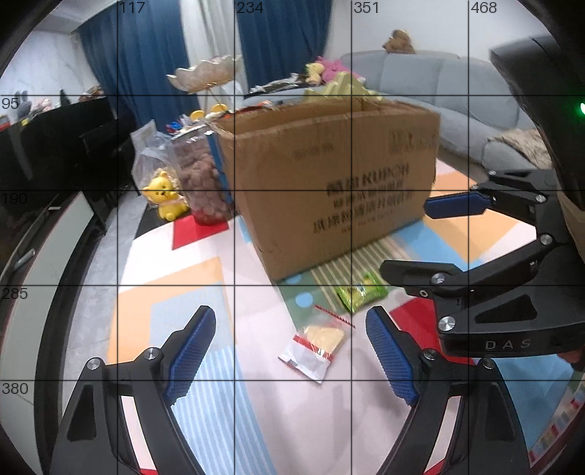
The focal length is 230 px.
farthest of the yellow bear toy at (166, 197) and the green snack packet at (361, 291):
yellow bear toy
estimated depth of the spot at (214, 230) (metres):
0.33
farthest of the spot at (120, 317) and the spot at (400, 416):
spot at (120, 317)
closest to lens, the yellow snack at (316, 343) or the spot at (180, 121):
yellow snack at (316, 343)
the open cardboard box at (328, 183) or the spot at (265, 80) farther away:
spot at (265, 80)
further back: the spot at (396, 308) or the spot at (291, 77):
spot at (291, 77)
